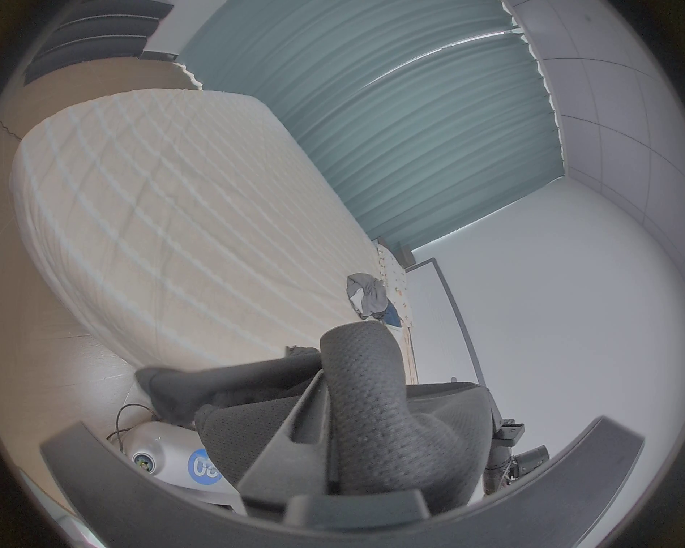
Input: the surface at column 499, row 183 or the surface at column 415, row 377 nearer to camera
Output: surface at column 415, row 377
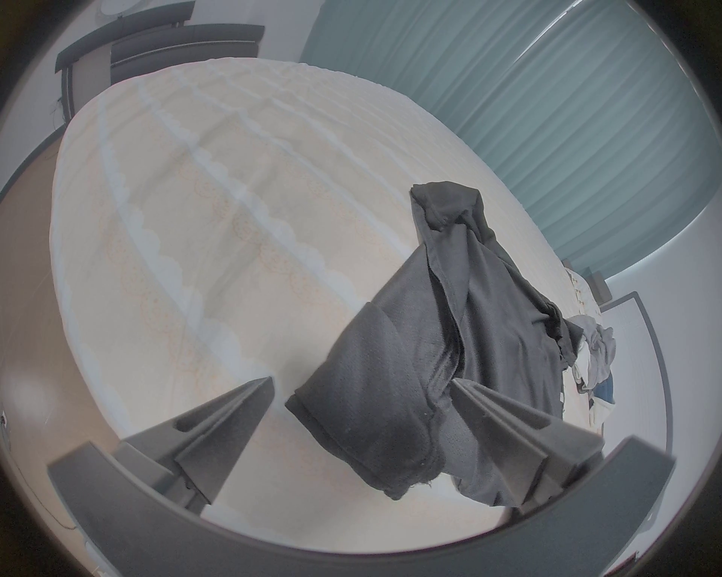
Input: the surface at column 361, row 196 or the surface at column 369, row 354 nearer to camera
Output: surface at column 369, row 354
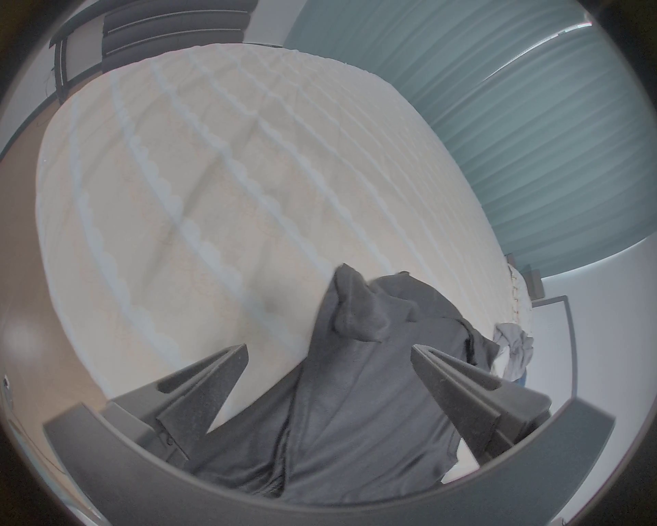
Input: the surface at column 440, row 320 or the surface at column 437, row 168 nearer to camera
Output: surface at column 440, row 320
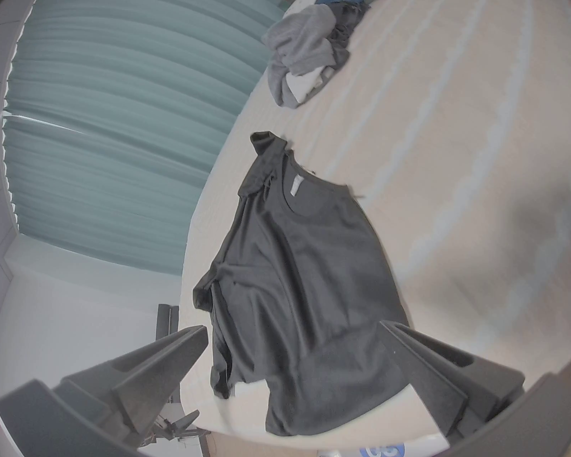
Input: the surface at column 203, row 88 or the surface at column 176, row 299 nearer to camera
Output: surface at column 203, row 88
